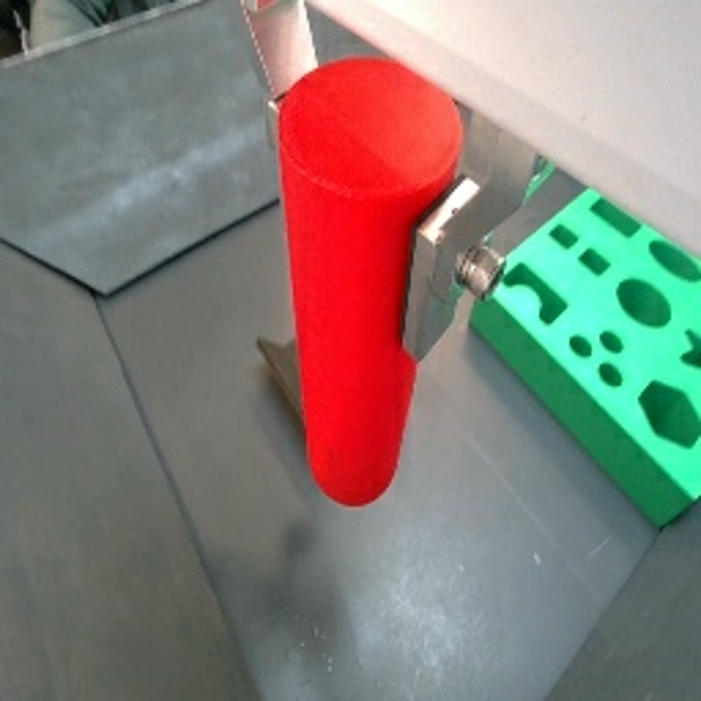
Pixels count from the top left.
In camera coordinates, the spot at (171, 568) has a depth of 12.9 in.
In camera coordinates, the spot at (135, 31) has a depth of 20.0 in.
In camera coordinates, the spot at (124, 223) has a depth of 19.9 in.
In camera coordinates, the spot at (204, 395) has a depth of 17.2 in.
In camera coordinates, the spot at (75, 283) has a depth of 19.1 in.
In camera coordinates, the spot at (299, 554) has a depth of 14.3 in.
